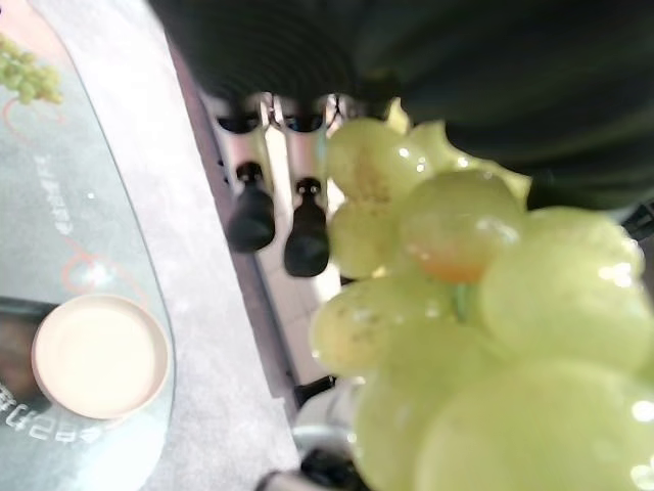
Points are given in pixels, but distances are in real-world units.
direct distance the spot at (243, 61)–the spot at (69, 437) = 56 cm
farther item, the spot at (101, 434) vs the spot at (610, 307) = the spot at (101, 434)
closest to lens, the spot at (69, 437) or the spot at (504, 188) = the spot at (504, 188)
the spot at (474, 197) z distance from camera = 7 cm
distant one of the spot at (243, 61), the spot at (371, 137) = the spot at (371, 137)
